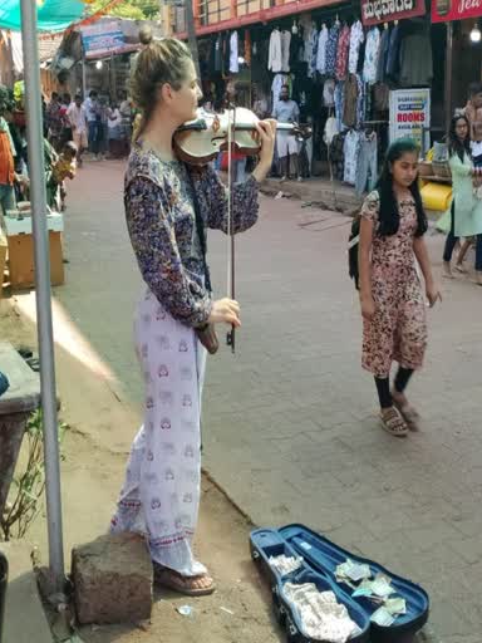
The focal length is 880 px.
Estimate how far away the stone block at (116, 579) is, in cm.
308.4
